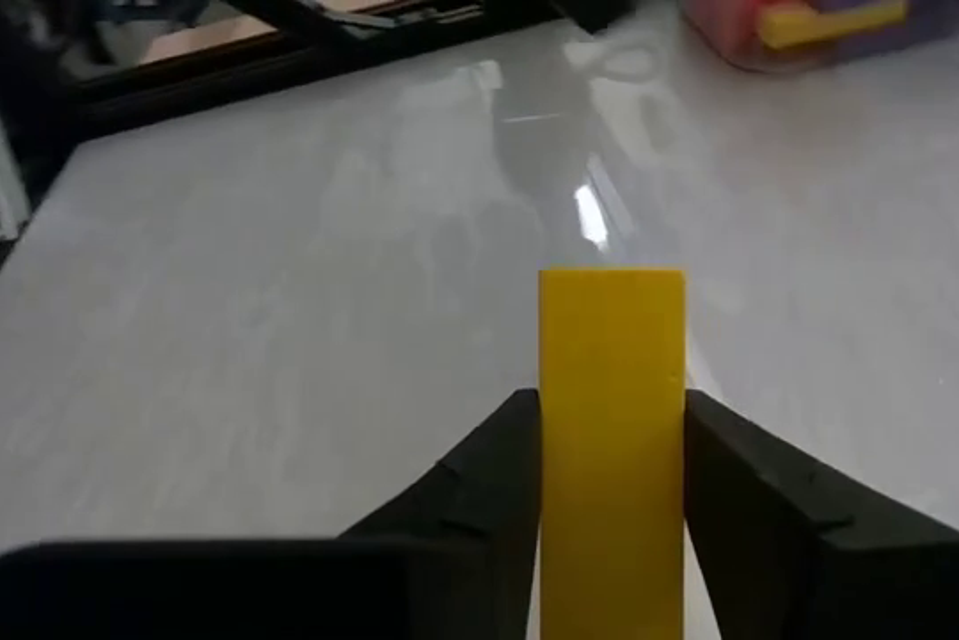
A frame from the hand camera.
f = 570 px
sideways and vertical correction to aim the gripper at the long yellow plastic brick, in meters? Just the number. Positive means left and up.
(0.000, 0.007)
